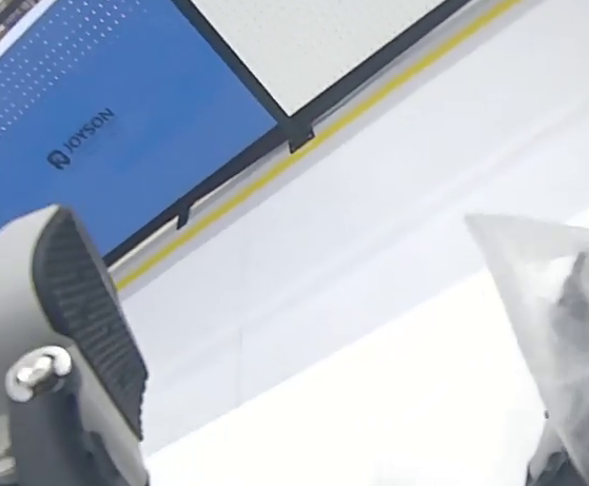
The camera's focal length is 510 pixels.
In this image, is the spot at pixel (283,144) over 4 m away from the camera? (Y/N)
N
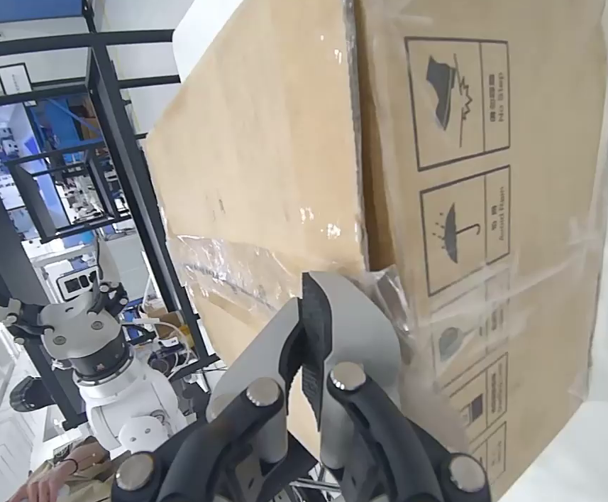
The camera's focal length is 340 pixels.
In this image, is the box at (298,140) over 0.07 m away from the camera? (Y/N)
Y
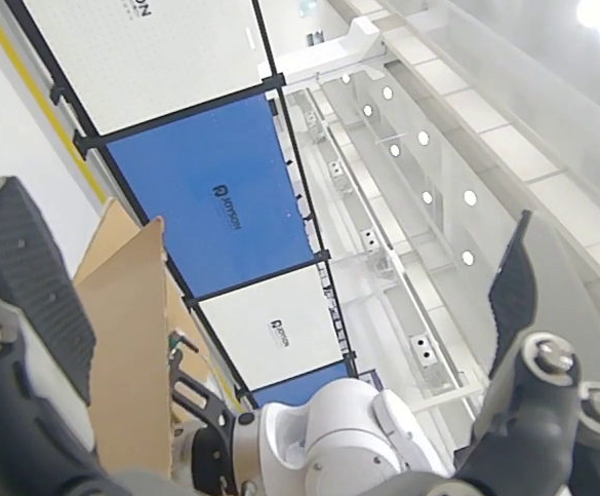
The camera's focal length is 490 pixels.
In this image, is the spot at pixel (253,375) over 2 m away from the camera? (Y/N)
Y
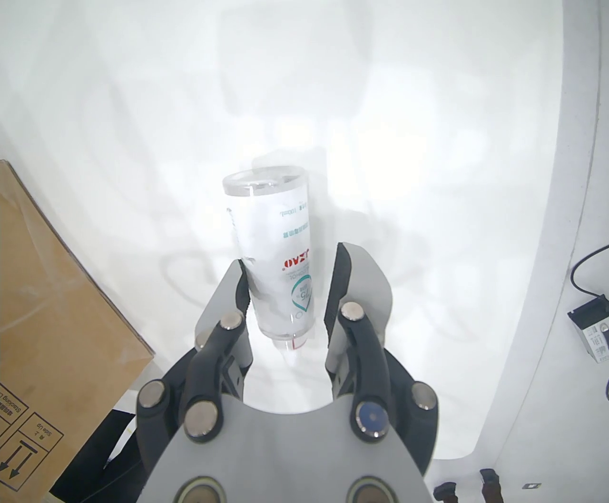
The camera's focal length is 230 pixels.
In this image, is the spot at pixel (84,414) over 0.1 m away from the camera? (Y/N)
Y
